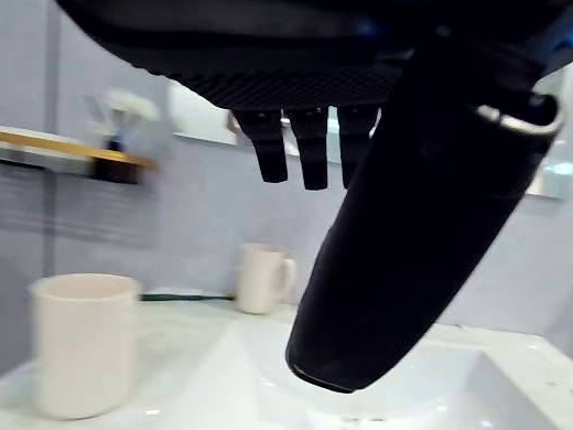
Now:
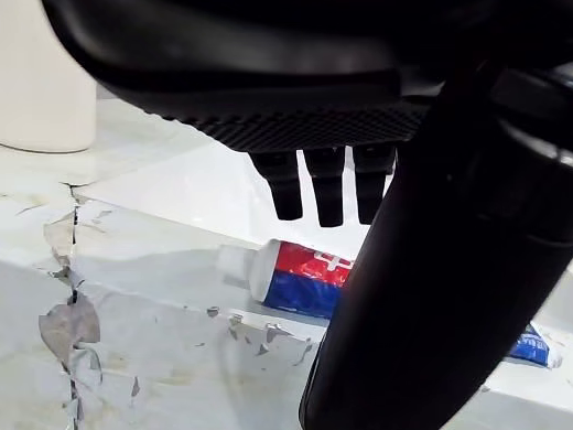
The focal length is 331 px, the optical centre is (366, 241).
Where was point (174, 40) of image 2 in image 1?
on the gripper
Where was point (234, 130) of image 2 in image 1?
on the gripper
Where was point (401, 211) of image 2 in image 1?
on the gripper
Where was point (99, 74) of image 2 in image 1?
on the gripper
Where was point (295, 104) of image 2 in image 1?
on the gripper
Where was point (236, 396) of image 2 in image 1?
out of view
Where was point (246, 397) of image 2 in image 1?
out of view
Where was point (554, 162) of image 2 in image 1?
on the gripper
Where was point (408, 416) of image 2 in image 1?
on the gripper
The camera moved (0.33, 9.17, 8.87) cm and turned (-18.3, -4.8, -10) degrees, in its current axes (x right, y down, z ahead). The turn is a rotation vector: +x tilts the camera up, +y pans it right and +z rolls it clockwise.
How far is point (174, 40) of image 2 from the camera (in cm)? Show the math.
Match in image 1: it moves with the camera, so can't triangulate
Estimated depth ≈ 4.4 cm
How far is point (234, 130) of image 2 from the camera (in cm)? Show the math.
Match in image 1: it moves with the camera, so can't triangulate
Estimated depth ≈ 6.9 cm
